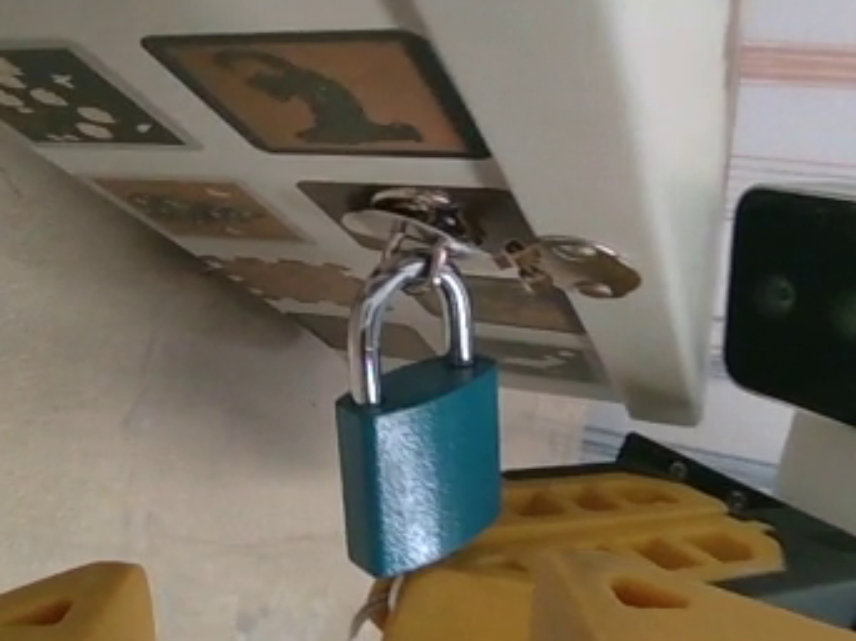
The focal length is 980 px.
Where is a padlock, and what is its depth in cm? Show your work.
Position in the image: (416, 429)
Opposite edges: (410, 258), (424, 564)
Span in pixels = √((424 - 410)² + (564 - 258)²) = 306 px
True span ≈ 4.2 cm
Depth = focal length · true span / span in pixels = 980 · 4.2 / 306 = 13.5 cm
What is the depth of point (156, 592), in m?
0.196
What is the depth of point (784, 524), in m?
0.166
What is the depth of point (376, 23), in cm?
8.3
